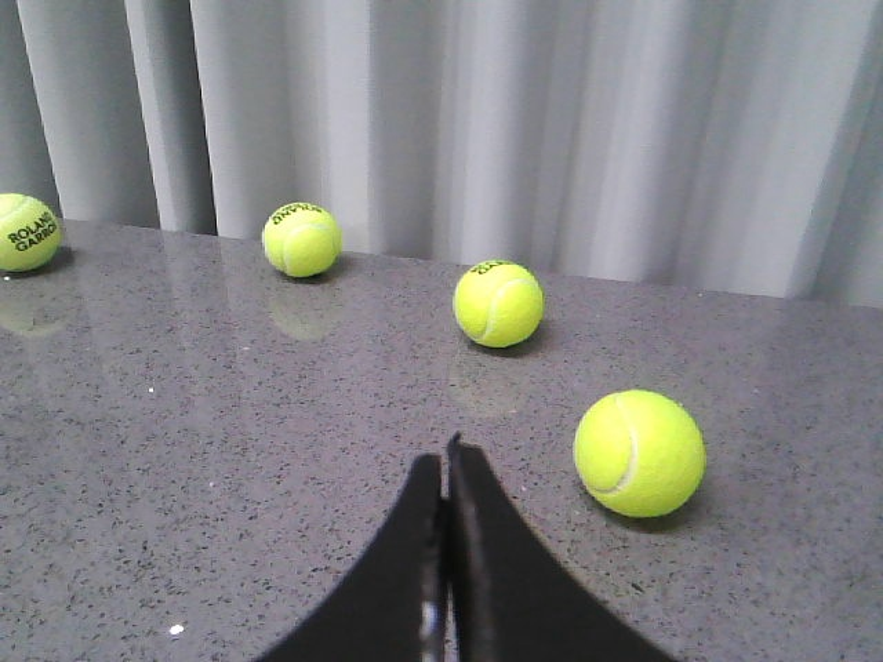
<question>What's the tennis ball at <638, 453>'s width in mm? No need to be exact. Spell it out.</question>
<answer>Sixty-seven millimetres</answer>
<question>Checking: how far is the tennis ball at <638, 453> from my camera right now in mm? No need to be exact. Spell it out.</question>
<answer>Three hundred forty-four millimetres</answer>
